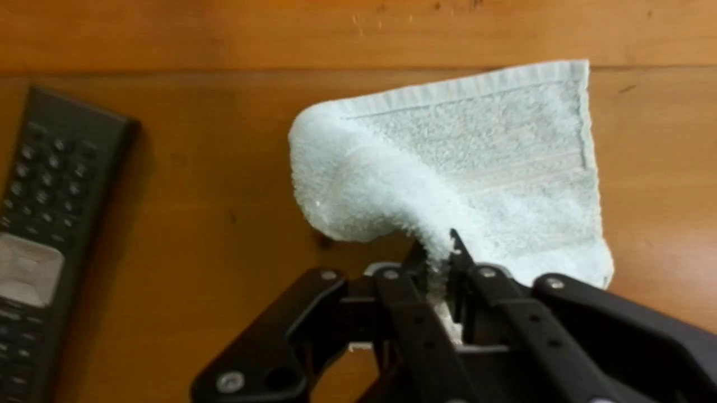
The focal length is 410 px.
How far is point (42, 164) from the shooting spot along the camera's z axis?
218 mm

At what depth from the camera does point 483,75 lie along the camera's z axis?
0.242 meters

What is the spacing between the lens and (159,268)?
9.94 inches

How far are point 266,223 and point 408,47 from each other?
5.45 inches

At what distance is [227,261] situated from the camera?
0.841 ft

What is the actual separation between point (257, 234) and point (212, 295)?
1.90 inches

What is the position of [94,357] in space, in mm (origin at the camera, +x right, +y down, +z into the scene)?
(-165, 95, 254)

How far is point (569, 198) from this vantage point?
0.254m

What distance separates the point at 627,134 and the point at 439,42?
0.139 metres

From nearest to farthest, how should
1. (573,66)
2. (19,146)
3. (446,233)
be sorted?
(446,233), (19,146), (573,66)

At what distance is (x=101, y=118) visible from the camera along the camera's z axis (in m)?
0.221

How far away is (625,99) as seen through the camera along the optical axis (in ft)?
0.877

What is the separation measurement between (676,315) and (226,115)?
0.334 meters

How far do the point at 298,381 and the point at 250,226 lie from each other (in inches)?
6.92

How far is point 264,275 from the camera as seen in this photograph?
0.260m

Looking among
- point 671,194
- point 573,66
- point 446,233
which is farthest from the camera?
point 671,194

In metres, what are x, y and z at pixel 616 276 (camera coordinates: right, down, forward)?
(0.175, 0.050, 0.283)

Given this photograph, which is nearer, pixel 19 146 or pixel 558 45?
pixel 19 146

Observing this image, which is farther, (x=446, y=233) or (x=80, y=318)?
(x=80, y=318)

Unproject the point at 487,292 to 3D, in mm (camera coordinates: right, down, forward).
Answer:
(37, 26, 120)

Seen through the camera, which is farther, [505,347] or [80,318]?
[80,318]

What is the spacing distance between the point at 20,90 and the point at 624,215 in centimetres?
37.8

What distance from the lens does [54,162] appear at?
21.9cm
